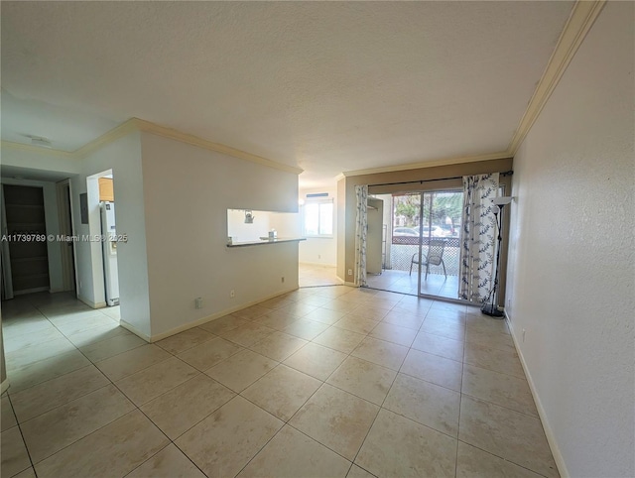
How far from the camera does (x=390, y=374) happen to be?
222 centimetres

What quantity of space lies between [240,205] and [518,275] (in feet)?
12.4

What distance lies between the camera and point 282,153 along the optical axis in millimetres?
3738

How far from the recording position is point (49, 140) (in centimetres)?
318

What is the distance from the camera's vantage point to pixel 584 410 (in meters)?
1.15

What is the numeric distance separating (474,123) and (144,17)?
9.87ft

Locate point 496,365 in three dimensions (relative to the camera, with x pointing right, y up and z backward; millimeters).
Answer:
(1787, -1262, -2367)

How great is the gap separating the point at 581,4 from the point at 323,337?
10.5ft

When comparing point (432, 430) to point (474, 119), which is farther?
point (474, 119)

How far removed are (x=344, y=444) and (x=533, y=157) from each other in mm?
3034

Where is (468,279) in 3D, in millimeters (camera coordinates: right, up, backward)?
(2563, -681, -4020)

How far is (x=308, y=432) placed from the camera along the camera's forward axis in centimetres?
160

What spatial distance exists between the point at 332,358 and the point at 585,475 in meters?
1.75

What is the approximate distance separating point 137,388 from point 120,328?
154 cm

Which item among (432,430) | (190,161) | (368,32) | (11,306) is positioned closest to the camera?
(368,32)

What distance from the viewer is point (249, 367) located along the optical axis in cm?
231

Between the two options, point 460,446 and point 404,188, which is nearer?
point 460,446

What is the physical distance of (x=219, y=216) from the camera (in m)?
3.41

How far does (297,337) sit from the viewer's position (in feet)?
9.57

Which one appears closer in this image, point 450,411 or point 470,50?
point 470,50

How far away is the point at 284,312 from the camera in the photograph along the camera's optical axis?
12.2 ft

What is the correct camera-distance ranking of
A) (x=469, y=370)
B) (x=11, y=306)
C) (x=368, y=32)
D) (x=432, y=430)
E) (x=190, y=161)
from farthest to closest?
(x=11, y=306) → (x=190, y=161) → (x=469, y=370) → (x=432, y=430) → (x=368, y=32)

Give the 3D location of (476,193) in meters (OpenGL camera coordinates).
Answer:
(2.60, 0.74, -3.88)
